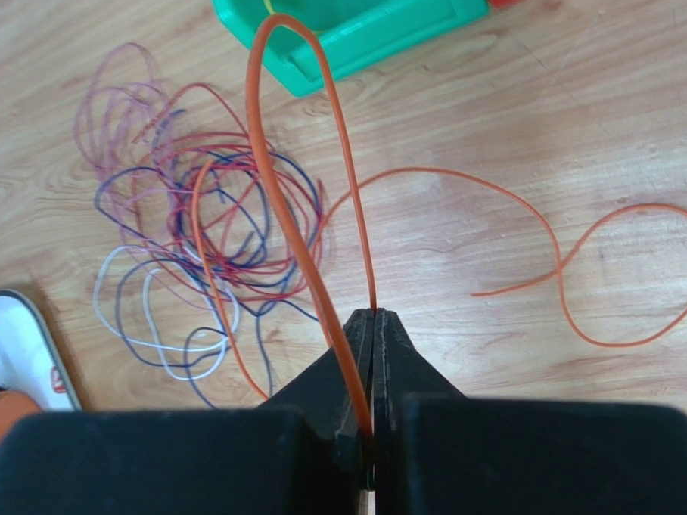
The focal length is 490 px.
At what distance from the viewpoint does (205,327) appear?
1.379 feet

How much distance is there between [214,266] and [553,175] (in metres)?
0.261

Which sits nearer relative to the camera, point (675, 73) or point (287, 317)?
point (675, 73)

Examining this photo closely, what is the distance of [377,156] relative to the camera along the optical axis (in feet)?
1.029

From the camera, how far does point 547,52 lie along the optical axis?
25.5cm

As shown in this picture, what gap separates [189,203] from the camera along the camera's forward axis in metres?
0.391

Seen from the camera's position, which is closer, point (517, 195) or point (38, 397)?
point (517, 195)

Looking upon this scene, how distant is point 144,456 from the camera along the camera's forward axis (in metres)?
0.033

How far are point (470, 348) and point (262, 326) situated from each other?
6.52 inches

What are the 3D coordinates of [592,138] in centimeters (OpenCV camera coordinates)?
(13.5, -6.5, 25.6)

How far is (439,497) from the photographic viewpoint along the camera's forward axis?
1.18 inches

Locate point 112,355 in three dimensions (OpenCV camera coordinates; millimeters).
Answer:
(-225, 96, 489)

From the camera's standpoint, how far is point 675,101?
0.235 m

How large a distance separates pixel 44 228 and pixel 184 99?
0.726 feet

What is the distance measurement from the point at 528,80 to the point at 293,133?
0.155 metres

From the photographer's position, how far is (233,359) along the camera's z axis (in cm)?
41.7

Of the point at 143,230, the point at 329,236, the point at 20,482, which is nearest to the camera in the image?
the point at 20,482
